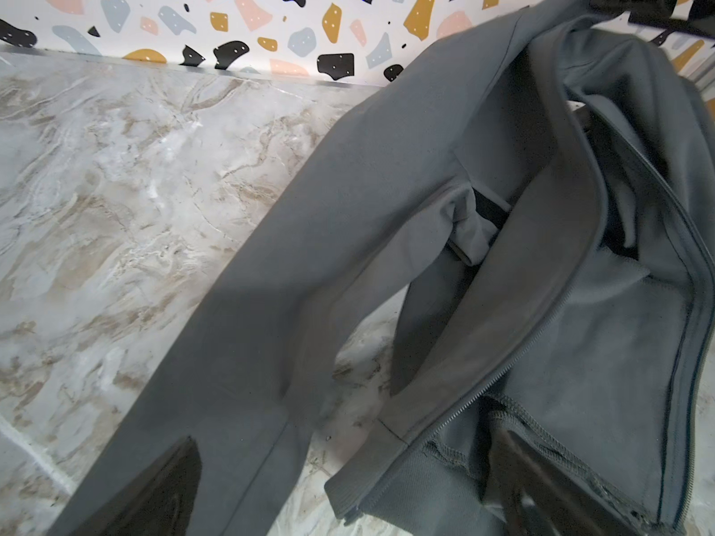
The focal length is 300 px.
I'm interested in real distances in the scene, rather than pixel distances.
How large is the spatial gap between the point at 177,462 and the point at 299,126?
37.7 centimetres

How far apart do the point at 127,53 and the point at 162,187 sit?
0.765 feet

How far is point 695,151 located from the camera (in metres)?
0.246

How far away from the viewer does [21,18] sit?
346mm

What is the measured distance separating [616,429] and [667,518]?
58 millimetres

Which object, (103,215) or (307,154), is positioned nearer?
(103,215)

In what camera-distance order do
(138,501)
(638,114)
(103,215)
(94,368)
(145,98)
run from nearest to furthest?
1. (138,501)
2. (94,368)
3. (638,114)
4. (103,215)
5. (145,98)

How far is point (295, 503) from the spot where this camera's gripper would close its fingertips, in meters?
0.157

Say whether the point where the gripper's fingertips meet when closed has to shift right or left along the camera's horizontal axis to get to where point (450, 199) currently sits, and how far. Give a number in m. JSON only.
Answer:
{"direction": "right", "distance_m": 0.078}

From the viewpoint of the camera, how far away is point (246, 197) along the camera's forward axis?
317 mm

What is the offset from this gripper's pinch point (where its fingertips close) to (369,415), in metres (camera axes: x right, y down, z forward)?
(0.014, 0.059, 0.152)

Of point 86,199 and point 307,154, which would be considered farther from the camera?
point 307,154

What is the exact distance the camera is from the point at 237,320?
0.216 m

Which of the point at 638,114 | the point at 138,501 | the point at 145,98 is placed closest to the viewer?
the point at 138,501

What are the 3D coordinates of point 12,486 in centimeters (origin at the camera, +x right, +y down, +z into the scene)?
(-21.9, 12.9, 17.3)

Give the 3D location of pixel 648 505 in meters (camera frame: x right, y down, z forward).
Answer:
(0.210, 0.160, 0.218)

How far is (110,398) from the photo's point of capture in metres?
0.207

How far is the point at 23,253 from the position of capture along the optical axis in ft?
0.792

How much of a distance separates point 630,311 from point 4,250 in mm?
548

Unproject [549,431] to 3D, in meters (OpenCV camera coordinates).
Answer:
(0.140, 0.112, 0.220)

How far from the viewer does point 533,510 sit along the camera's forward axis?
7.5 cm

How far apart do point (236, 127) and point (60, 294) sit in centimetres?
23.8

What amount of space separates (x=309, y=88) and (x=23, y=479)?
45.9 cm

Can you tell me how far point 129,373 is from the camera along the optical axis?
0.713 ft

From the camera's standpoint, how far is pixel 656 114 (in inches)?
9.70

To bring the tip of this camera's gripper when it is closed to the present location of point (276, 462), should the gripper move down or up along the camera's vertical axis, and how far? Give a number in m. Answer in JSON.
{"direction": "down", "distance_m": 0.074}

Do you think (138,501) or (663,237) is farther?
(663,237)
